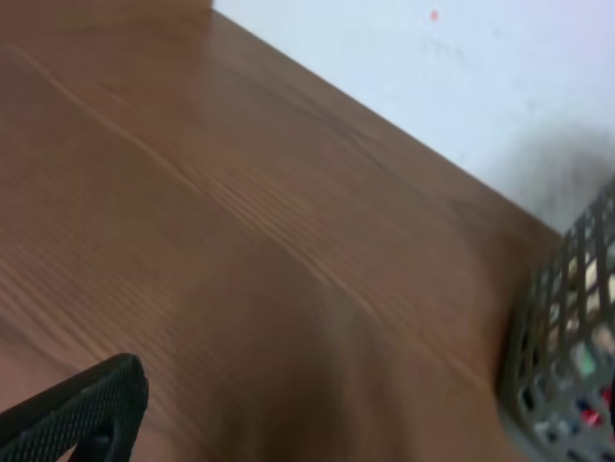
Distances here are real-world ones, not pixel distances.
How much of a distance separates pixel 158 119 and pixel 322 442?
14.98 inches

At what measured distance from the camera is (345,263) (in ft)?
1.40

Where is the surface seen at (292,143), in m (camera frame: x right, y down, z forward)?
(-0.018, -0.113, 0.543)

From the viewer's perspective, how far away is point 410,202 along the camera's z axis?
53.8 cm

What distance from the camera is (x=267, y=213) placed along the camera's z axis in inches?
17.39

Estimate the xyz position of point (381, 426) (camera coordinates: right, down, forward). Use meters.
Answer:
(0.058, 0.154, 0.322)

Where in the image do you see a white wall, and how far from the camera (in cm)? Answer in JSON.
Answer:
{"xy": [509, 64], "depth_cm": 53.7}

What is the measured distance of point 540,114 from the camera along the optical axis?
54.6 cm

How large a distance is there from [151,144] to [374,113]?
363mm

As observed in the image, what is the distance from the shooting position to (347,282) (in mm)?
412

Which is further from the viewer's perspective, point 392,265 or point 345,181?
point 345,181

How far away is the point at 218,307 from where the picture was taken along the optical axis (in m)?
0.35

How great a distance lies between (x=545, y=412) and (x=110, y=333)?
0.33 metres

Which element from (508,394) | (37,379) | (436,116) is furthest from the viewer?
(436,116)

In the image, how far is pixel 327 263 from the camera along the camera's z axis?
1.379 feet

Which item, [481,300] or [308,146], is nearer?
[481,300]

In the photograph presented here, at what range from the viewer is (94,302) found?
0.32 m

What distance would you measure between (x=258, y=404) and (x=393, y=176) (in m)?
0.36
